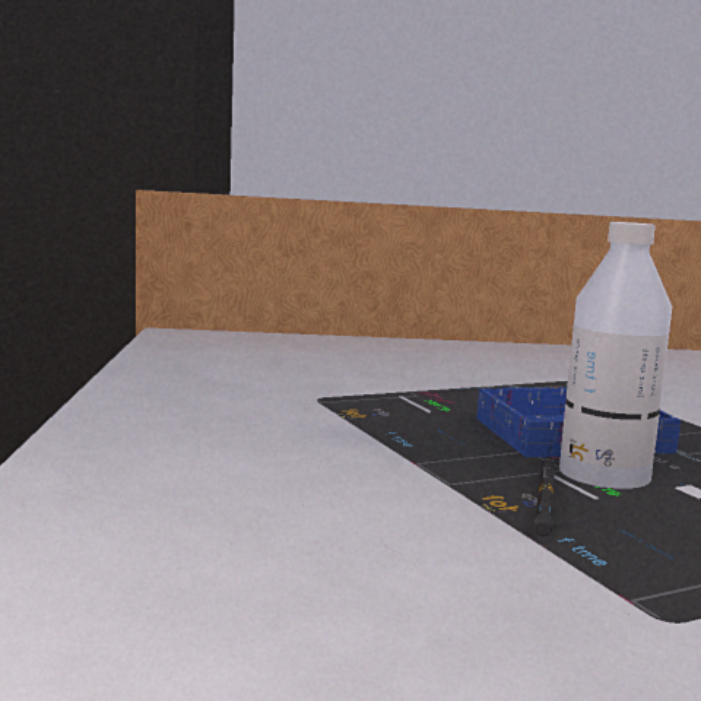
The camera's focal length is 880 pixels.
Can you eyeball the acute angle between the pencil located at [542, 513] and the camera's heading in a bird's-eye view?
13°
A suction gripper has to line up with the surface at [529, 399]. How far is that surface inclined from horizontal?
90°
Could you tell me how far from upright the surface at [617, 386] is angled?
0°
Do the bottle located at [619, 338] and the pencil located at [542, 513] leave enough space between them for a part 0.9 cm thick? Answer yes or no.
no
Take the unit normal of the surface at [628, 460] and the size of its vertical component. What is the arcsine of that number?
0°
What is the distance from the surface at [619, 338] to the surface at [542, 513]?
13.7 cm
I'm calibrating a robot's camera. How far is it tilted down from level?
11°
